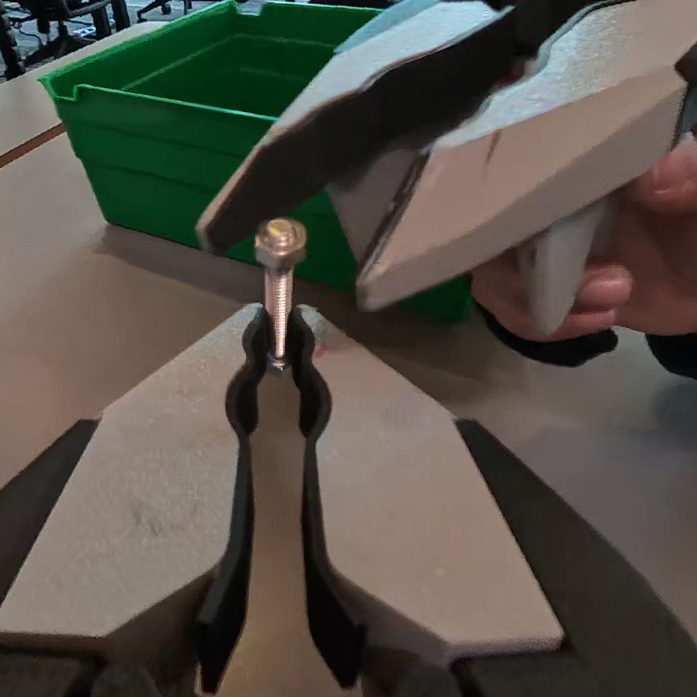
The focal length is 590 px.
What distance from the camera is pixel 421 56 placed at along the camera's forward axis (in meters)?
0.137

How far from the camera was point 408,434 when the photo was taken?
0.309 feet

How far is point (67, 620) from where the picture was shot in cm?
6.2

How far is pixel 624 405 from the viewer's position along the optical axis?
29.2cm

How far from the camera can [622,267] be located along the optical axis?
19.1 centimetres

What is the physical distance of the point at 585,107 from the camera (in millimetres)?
100

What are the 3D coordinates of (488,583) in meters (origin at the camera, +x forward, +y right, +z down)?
(0.072, 0.016, 0.028)

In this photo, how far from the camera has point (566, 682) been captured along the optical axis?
0.063 meters

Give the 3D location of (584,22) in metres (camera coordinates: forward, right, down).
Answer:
(0.129, 0.047, -0.067)

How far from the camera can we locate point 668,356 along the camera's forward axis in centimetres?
26.8

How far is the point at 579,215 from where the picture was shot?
126 millimetres

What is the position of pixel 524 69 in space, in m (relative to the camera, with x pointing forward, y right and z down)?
(0.164, 0.045, -0.074)
